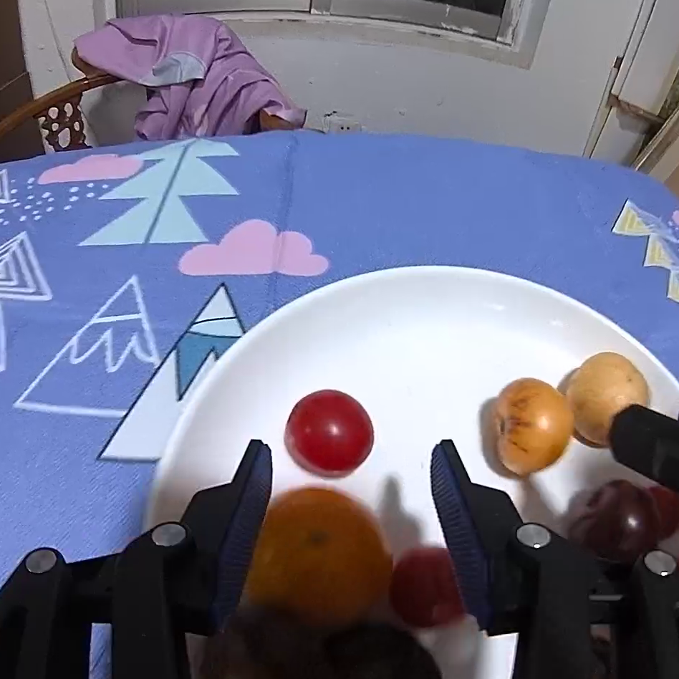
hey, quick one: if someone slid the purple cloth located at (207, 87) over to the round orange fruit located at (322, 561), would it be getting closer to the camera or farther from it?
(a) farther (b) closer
b

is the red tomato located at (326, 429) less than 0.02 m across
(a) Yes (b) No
b

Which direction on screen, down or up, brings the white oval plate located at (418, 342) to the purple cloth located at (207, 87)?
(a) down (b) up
b

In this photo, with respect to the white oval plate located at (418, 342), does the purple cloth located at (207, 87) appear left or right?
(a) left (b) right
a

